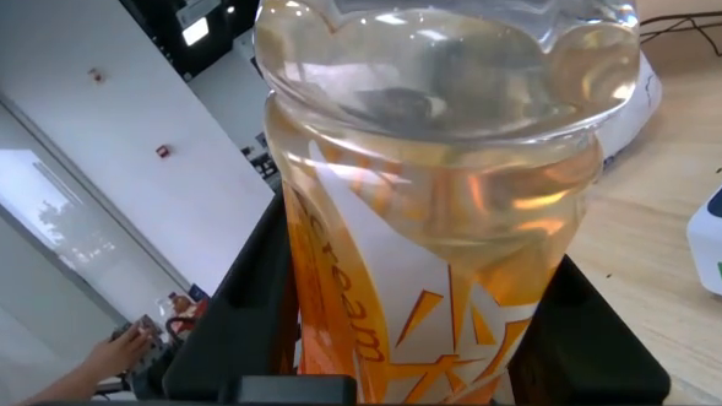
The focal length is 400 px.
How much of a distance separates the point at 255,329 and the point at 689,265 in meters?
0.348

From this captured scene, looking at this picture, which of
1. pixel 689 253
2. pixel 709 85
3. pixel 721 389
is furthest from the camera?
pixel 709 85

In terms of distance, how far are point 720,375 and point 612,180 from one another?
0.779 feet

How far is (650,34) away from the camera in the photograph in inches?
24.60

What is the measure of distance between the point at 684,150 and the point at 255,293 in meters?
0.469

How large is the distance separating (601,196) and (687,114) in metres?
0.141

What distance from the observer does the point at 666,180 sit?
0.380 metres

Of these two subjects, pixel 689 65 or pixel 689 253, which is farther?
pixel 689 65

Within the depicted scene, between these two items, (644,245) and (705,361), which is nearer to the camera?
(705,361)

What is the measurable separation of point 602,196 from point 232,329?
0.441m

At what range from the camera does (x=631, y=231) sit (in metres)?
0.359

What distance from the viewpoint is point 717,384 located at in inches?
9.18

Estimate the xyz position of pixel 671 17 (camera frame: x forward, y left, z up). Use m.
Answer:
(0.599, -0.466, 0.279)

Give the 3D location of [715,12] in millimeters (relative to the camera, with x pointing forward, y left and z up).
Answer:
(548, -486, 261)

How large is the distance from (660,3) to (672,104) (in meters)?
0.255

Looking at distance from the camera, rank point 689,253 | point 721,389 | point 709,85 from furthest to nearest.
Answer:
point 709,85
point 689,253
point 721,389

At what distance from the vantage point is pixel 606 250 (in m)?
0.360

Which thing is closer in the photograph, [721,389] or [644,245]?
[721,389]

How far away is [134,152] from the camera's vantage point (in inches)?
110.31

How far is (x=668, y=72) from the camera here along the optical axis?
0.530 meters

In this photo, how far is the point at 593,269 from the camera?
35.3 cm

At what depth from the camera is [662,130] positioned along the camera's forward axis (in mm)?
443

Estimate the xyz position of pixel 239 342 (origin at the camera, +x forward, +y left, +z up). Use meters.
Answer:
(0.072, 0.022, -0.025)
